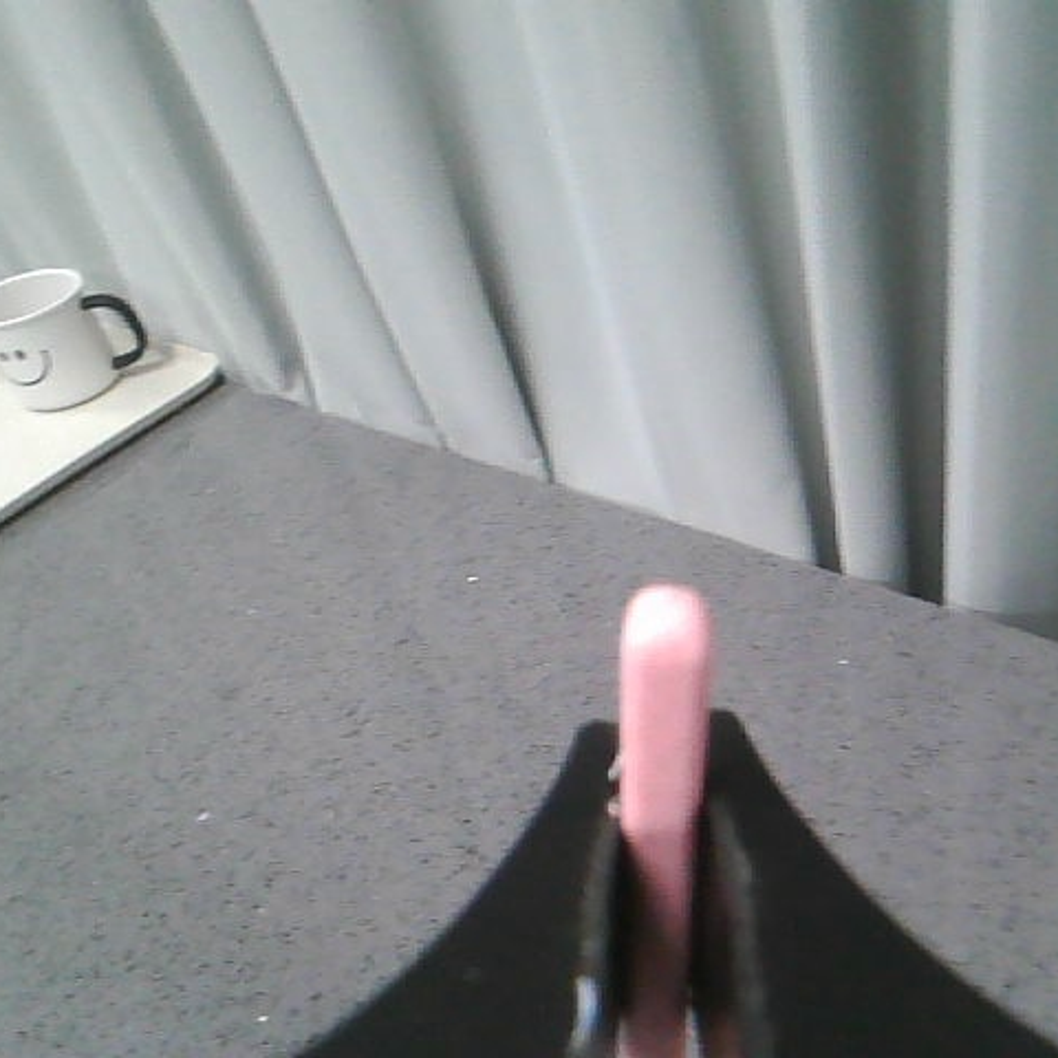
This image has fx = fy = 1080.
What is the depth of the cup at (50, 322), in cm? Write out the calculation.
True span ≈ 12.3 cm
Opposite edges: (15, 277), (103, 390)
Span in the image = √((103 - 15)² + (390 - 277)²) = 143 px
Depth = focal length × true span / span in the image = 1080 × 12.3 / 143 = 92.9 cm
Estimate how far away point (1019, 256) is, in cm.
46.9
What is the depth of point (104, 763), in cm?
58.9
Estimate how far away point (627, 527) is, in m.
0.69
